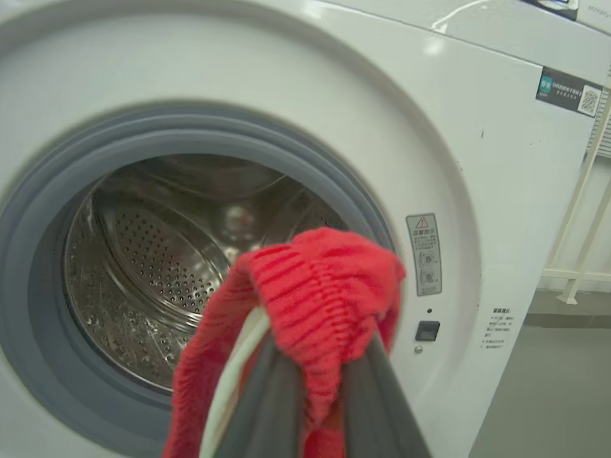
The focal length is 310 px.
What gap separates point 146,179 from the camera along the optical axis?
1.885ft

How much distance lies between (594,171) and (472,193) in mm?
1681

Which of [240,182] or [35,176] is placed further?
[240,182]

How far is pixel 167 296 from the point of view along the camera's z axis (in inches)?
25.23

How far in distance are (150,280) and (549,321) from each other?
1.684 metres

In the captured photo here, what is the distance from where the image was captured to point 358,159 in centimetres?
24.8

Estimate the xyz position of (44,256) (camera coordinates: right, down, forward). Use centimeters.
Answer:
(-20.8, 2.2, 25.0)

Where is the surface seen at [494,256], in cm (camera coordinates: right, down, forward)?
(17.4, 2.5, 27.0)

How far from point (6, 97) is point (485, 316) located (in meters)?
0.417

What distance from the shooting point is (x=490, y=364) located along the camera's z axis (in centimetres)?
30.6

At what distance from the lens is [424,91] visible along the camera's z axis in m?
0.224

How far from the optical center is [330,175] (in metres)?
0.246

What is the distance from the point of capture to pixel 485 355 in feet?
0.990

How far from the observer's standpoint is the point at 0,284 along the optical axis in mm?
233

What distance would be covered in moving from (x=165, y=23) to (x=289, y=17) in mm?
80

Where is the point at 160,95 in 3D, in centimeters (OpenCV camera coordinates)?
(-9.8, -9.1, 21.8)

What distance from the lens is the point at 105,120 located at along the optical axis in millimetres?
220

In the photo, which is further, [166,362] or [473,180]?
[166,362]

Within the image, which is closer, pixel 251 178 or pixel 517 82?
pixel 517 82

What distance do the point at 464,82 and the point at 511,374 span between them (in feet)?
3.737

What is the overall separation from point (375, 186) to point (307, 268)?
0.198m
